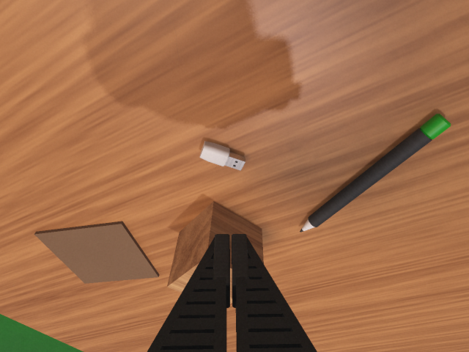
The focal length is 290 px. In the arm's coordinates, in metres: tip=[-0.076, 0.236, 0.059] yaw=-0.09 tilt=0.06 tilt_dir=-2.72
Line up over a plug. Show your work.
Plug: at (221, 155)
Where the gripper would land: (236, 140)
Offset right in the picture ≈ -0.009 m
Offset up in the picture ≈ -0.006 m
Picture right, in the arm's axes = (cos(yaw), sin(yaw)) = (cos(-0.09), sin(-0.09)) = (0.996, -0.090)
Picture up, in the arm's axes = (-sin(yaw), cos(yaw)) = (0.090, 0.996)
Move = offset right · picture right + offset up · picture up = -0.009 · (0.996, -0.090) + (-0.006) · (0.090, 0.996) = (-0.010, -0.005) m
New position = tip + move = (-0.076, 0.236) + (-0.010, -0.005) = (-0.086, 0.231) m
Distance to move = √((-0.010)² + (-0.005)²) = 0.011 m
Lined up already (within 0.02 m)? 0.011 < 0.02, so yes
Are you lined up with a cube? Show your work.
Cube: at (202, 237)
Where the gripper would land: (236, 140)
Offset right in the picture ≈ -0.022 m
Offset up in the picture ≈ -0.064 m
Picture right, in the arm's axes = (cos(yaw), sin(yaw)) = (cos(-0.09), sin(-0.09)) = (0.996, -0.090)
Picture up, in the arm's axes = (-sin(yaw), cos(yaw)) = (0.090, 0.996)
Move = offset right · picture right + offset up · picture up = -0.022 · (0.996, -0.090) + (-0.064) · (0.090, 0.996) = (-0.028, -0.062) m
New position = tip + move = (-0.076, 0.236) + (-0.028, -0.062) = (-0.104, 0.174) m
Distance to move = √((-0.028)² + (-0.062)²) = 0.068 m
Lined up (within 0.02 m)? 0.068 ≥ 0.02, so no
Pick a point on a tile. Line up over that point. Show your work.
Tile: at (100, 252)
Where the gripper would land: (236, 140)
Offset right in the picture ≈ -0.127 m
Offset up in the picture ≈ -0.127 m
Picture right, in the arm's axes = (cos(yaw), sin(yaw)) = (cos(-0.09), sin(-0.09)) = (0.996, -0.090)
Picture up, in the arm's axes = (-sin(yaw), cos(yaw)) = (0.090, 0.996)
Move = offset right · picture right + offset up · picture up = -0.127 · (0.996, -0.090) + (-0.127) · (0.090, 0.996) = (-0.138, -0.115) m
New position = tip + move = (-0.076, 0.236) + (-0.138, -0.115) = (-0.214, 0.121) m
Distance to move = √((-0.138)² + (-0.115)²) = 0.180 m
Lined up already (within 0.02 m)? 0.180 ≥ 0.02, so no
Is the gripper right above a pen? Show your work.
Pen: at (379, 169)
Where the gripper would land: (236, 140)
Offset right in the picture ≈ 0.095 m
Offset up in the picture ≈ -0.015 m
Picture right, in the arm's axes = (cos(yaw), sin(yaw)) = (cos(-0.09), sin(-0.09)) = (0.996, -0.090)
Picture up, in the arm's axes = (-sin(yaw), cos(yaw)) = (0.090, 0.996)
Move = offset right · picture right + offset up · picture up = 0.095 · (0.996, -0.090) + (-0.015) · (0.090, 0.996) = (0.093, -0.023) m
New position = tip + move = (-0.076, 0.236) + (0.093, -0.023) = (0.017, 0.213) m
Distance to move = √(0.093² + (-0.023)²) = 0.096 m
Lined up (within 0.02 m)? 0.096 ≥ 0.02, so no
